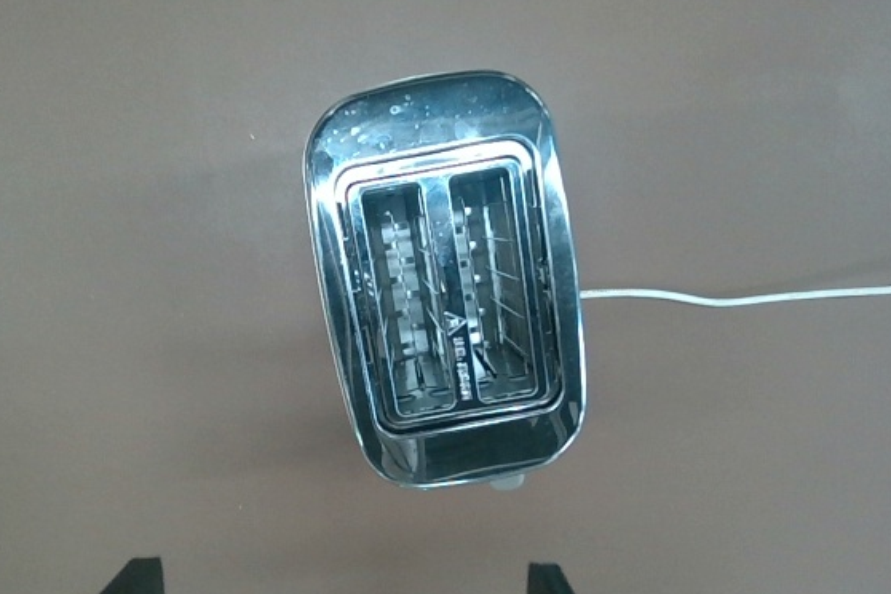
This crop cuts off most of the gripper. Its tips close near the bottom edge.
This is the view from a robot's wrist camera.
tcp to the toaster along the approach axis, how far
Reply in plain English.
I'd say 8.7 inches.
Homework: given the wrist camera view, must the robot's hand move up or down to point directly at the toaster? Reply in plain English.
Up, in the camera frame.
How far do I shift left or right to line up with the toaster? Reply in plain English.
1.8 inches right, approximately.
